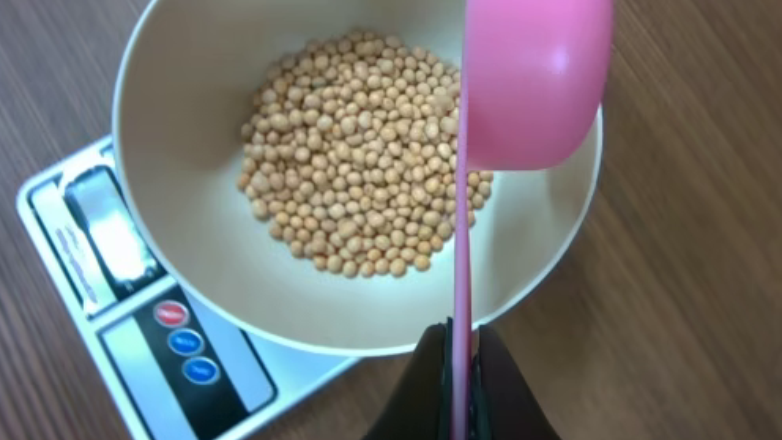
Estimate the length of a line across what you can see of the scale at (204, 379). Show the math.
True span: about 15.5 cm
Opposite edges: (17, 197), (269, 421)
Apparent span = sqrt((269 - 17)^2 + (421 - 197)^2) = 337 px
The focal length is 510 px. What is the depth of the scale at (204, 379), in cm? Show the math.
Depth = focal length * true span / apparent span = 510 * 15.5 / 337 = 23.5 cm
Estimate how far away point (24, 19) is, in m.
0.27
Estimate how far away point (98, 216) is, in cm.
23.2
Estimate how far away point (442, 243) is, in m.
0.23
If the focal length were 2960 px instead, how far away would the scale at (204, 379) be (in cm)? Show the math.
Depth = focal length * true span / apparent span = 2960 * 15.5 / 337 = 136.1 cm
